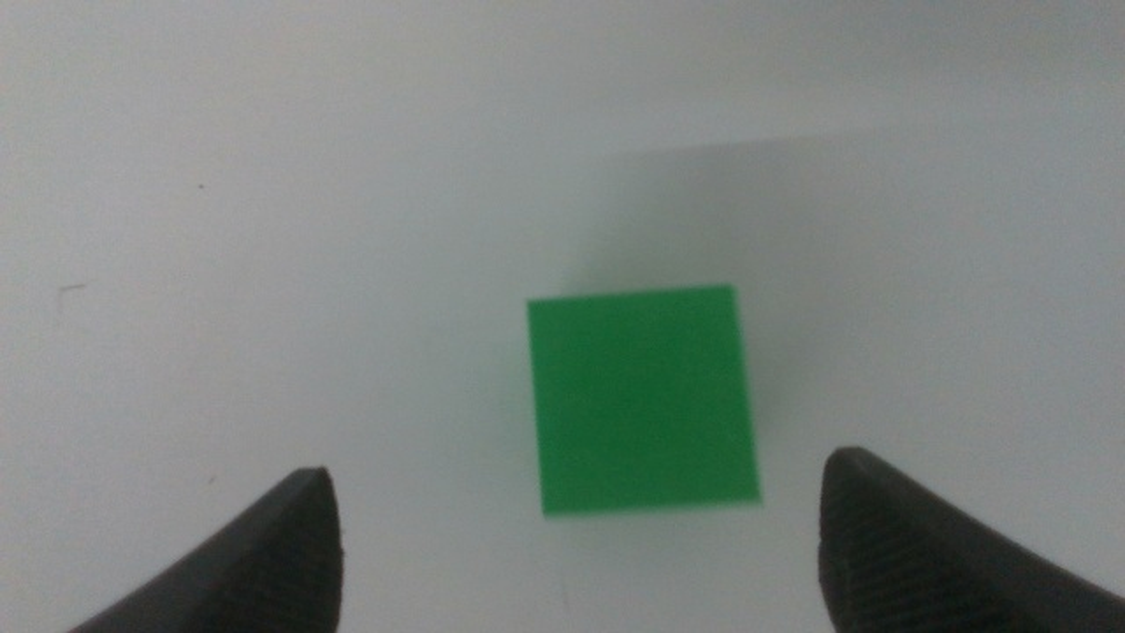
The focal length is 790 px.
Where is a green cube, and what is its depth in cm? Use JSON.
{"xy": [642, 407], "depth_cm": 18.3}
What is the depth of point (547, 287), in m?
0.239
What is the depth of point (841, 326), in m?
0.233
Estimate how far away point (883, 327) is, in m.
0.232
